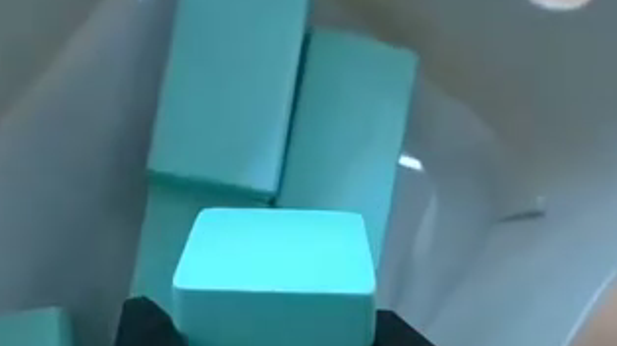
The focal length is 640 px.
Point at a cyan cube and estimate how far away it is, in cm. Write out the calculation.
Pixel: (274, 319)
Edges: (181, 332), (372, 332)
Apparent span = 372 - 181 = 191 px
Physical span ≈ 2.8 cm
Depth = focal length × physical span / apparent span = 640 × 2.8 / 191 = 9.4 cm
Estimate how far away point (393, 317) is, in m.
0.098
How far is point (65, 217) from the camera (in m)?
0.163
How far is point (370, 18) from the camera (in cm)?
17.2
